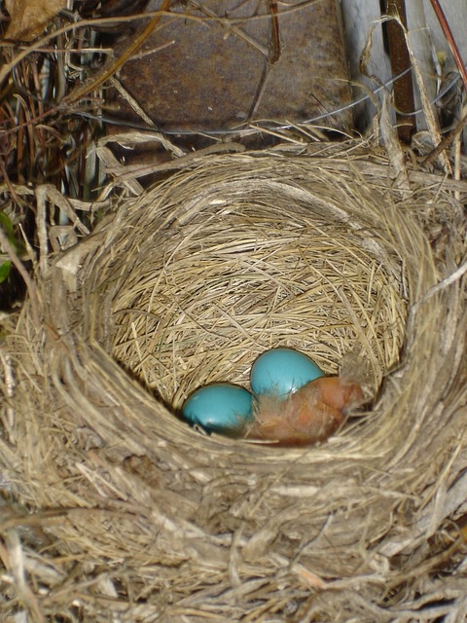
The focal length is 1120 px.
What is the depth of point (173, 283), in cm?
40.6
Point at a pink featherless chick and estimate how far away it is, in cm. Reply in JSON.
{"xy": [305, 412], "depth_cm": 37.5}
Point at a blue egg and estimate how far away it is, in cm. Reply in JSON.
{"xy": [282, 372], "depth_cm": 39.7}
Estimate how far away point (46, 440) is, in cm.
33.6
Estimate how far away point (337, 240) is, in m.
0.395
